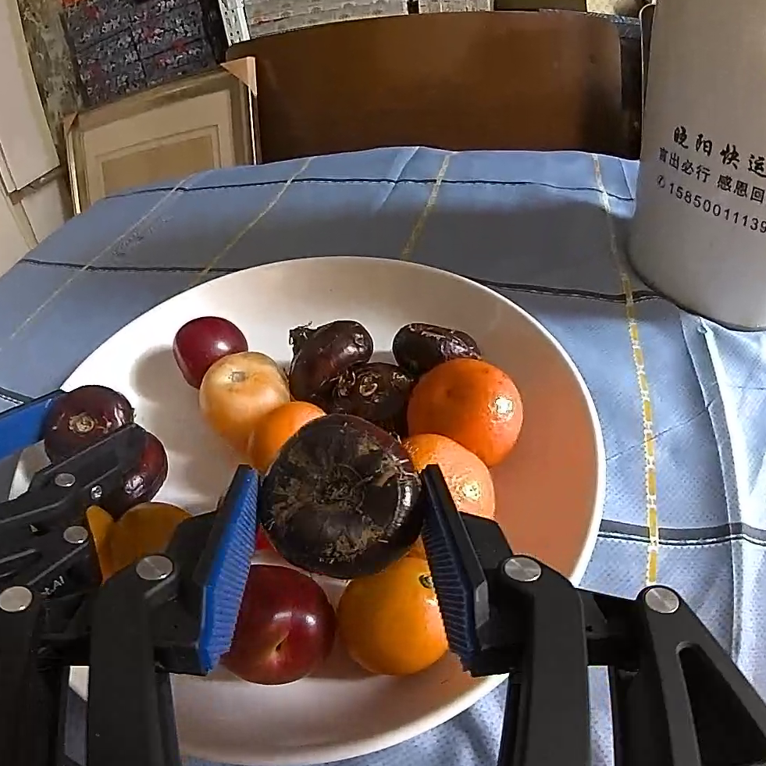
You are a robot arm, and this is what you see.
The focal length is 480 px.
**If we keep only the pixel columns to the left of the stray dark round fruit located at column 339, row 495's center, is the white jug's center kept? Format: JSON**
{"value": "no"}

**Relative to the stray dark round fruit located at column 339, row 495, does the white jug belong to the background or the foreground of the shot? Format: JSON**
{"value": "the background"}

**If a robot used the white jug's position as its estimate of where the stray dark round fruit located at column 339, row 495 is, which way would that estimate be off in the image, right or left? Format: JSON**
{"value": "right"}

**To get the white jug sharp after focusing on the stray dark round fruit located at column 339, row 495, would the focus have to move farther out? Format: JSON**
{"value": "yes"}

